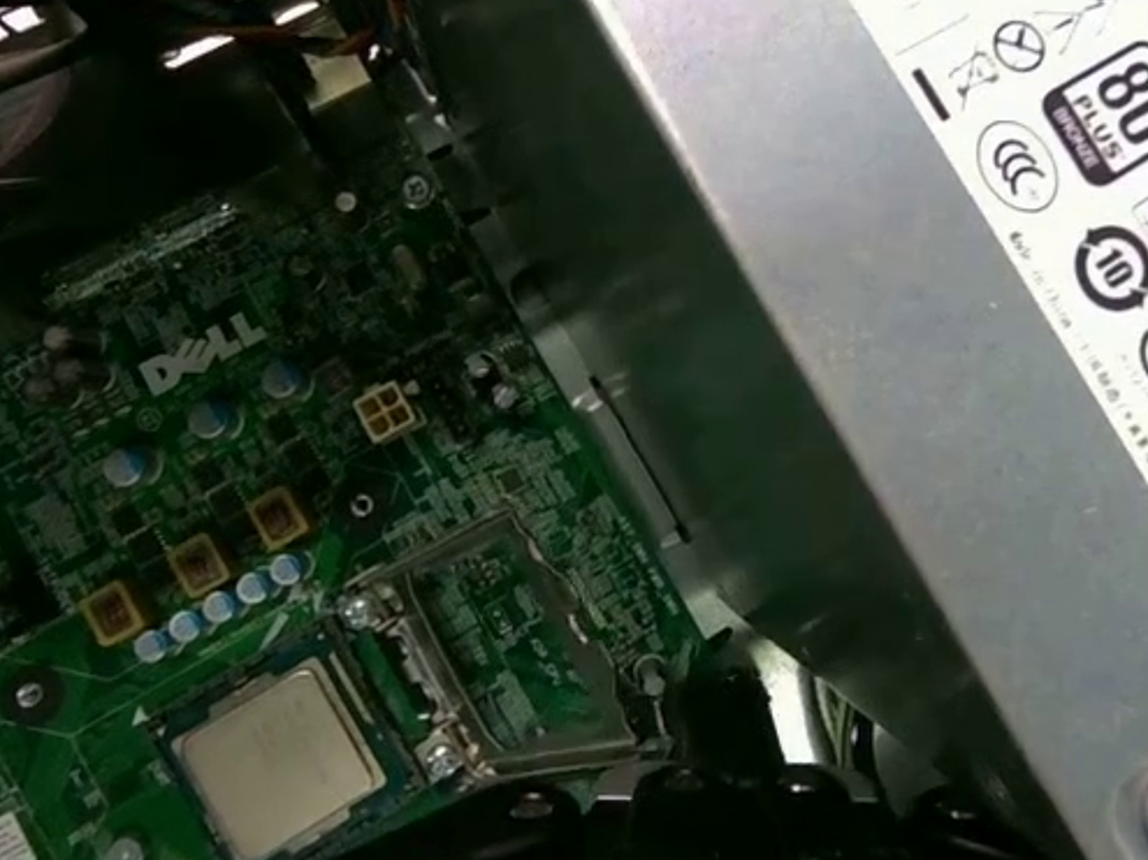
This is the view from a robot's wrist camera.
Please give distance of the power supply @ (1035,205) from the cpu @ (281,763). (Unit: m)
0.18 m
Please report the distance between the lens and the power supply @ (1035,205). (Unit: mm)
72 mm
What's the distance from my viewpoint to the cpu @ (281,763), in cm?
19 cm
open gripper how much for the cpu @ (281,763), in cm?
3 cm
